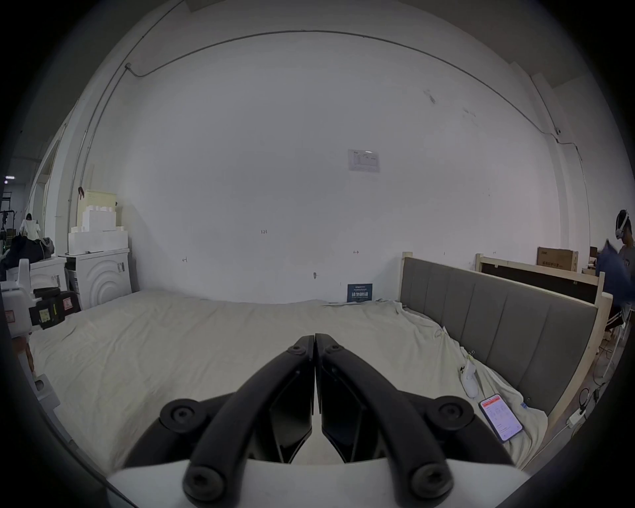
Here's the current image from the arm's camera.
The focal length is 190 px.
Q1. What's the additional depth of the spot at pixel (463, 216) compared with the spot at pixel (190, 312)?
A1. About 374 mm.

Q2. What depth does the camera see the spot at pixel (235, 225) at?
A2. About 1179 mm.

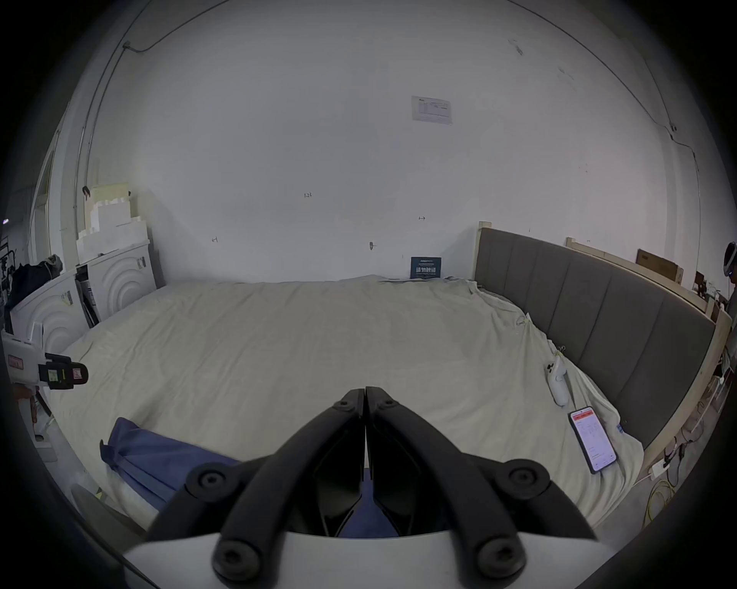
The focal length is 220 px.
Q3. What's the additional depth of the spot at pixel (243, 329) compared with the spot at pixel (466, 447)?
A3. About 347 mm.

Q4. What depth does the camera see the spot at pixel (226, 274) at?
A4. About 1201 mm.

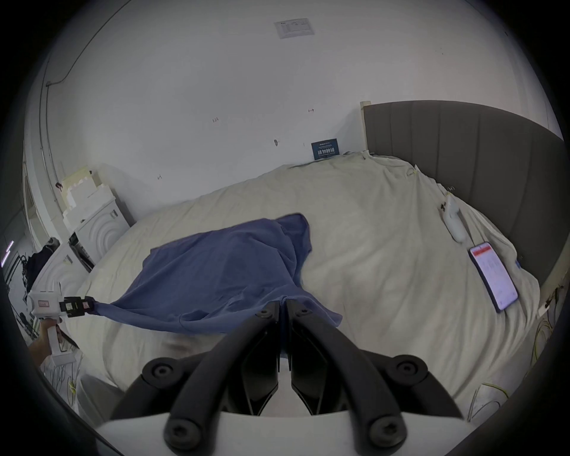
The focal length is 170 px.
Q5. What's the additional depth of the spot at pixel (310, 84) compared with the spot at pixel (429, 283)?
A5. About 575 mm.

Q6. What depth does the camera see the spot at pixel (312, 90) at?
A6. About 818 mm.

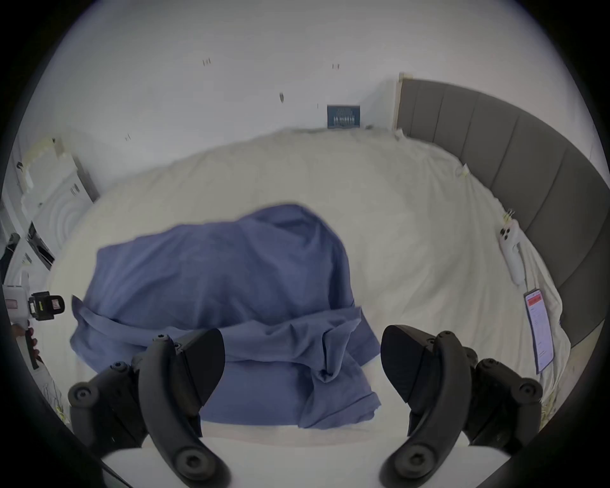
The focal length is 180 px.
Q7. What depth does the camera see the spot at pixel (379, 238) at?
A7. About 272 mm.

